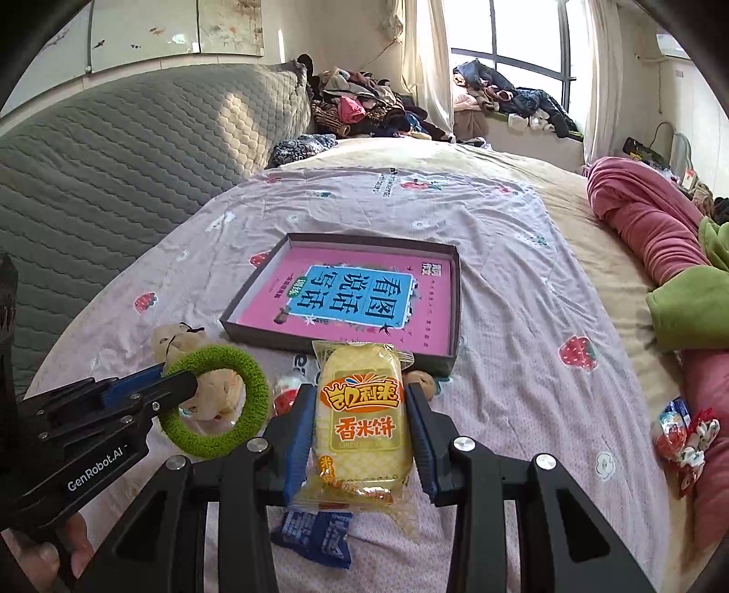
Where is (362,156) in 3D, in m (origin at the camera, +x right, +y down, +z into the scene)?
(0.002, -0.695, 1.053)

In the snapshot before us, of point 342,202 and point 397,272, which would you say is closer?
point 397,272

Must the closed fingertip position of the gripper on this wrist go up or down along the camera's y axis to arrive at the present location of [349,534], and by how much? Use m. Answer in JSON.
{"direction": "down", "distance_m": 0.139}

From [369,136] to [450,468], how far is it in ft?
6.185

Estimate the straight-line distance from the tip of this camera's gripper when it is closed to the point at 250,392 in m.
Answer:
0.076

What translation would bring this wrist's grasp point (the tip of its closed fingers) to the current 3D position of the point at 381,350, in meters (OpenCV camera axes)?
(0.008, -0.022, 0.004)

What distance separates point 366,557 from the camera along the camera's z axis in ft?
0.535

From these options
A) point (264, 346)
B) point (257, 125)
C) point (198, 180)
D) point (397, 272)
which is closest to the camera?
point (264, 346)

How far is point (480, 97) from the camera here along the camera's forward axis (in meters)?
1.777

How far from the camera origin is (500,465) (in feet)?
0.218

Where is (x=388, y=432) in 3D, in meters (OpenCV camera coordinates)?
(0.010, 0.043, 0.101)

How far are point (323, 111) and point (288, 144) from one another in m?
0.568

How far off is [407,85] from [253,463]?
105.46 inches

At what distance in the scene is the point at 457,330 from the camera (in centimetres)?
30.9

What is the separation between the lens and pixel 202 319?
0.380 metres

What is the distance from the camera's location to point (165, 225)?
659 mm

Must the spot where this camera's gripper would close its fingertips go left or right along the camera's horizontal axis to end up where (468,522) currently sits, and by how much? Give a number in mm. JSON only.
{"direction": "right", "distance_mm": 22}

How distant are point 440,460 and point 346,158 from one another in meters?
1.189

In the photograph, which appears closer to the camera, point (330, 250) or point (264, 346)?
point (264, 346)

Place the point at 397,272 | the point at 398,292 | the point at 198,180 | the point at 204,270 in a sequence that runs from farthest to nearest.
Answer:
the point at 198,180 → the point at 204,270 → the point at 397,272 → the point at 398,292

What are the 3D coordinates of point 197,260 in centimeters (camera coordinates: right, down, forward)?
(-34.3, -12.3, 50.5)

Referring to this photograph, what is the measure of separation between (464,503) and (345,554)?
0.177m

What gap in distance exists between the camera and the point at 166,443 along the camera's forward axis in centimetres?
23.6

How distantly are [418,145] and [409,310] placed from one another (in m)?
1.234

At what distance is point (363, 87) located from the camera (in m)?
1.461

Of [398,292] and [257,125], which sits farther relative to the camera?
[257,125]

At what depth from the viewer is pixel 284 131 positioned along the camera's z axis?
1.149 m
